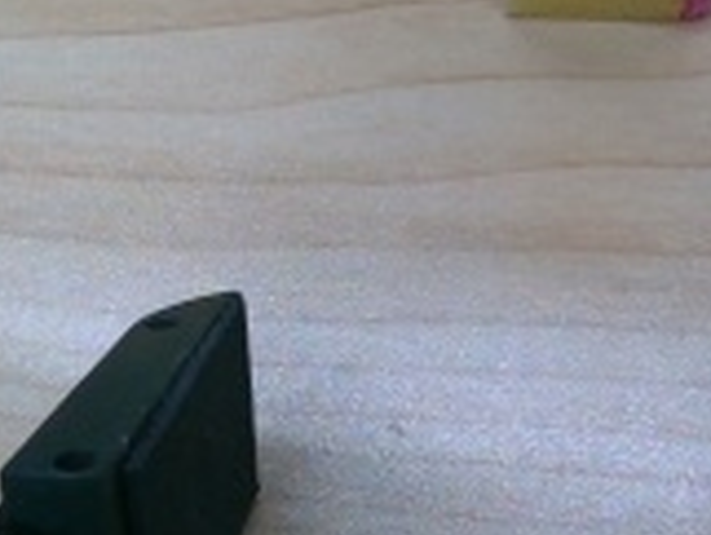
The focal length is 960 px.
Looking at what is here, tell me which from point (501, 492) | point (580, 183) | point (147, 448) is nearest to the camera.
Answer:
point (147, 448)

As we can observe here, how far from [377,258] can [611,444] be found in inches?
1.46

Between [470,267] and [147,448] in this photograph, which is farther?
[470,267]

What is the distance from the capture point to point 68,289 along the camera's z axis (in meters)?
0.124

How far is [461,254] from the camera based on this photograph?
0.121 metres

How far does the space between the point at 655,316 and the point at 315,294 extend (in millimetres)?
42

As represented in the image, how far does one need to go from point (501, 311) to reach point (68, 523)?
6.4 cm

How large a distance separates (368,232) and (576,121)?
33 millimetres

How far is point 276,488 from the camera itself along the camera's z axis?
0.107m

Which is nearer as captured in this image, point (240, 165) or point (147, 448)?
point (147, 448)

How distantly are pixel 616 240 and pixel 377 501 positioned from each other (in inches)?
1.77

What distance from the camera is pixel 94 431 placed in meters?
0.070

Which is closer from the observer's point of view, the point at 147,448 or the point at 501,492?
the point at 147,448

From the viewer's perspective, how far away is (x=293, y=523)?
0.344 feet

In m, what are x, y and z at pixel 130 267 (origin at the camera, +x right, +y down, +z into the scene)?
(-0.028, 0.000, 0.124)

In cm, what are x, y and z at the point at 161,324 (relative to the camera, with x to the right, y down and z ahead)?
(-1.7, 0.5, 8.9)

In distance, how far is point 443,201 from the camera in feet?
0.412

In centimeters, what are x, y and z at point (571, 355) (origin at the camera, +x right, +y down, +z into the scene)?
(2.6, 1.1, 11.2)

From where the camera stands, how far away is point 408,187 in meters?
0.127

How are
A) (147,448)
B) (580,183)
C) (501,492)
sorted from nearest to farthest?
(147,448) < (501,492) < (580,183)

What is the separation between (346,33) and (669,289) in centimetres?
6.0

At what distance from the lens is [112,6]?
0.149 m

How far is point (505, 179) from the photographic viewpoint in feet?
0.415
